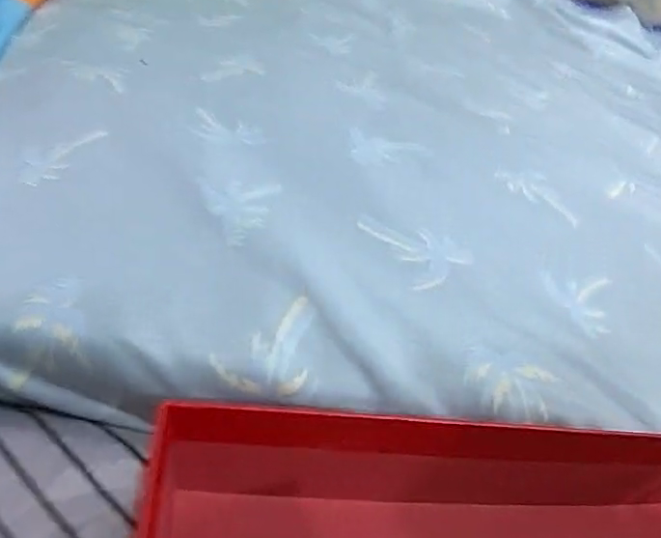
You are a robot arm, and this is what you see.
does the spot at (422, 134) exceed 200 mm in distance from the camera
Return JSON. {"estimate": true}
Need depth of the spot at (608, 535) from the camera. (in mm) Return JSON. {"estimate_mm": 200}
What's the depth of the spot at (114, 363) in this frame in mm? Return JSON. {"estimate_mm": 196}
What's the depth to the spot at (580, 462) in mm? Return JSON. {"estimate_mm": 189}
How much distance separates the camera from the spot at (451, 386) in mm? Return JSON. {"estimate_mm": 201}
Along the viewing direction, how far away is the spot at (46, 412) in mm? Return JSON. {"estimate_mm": 207}
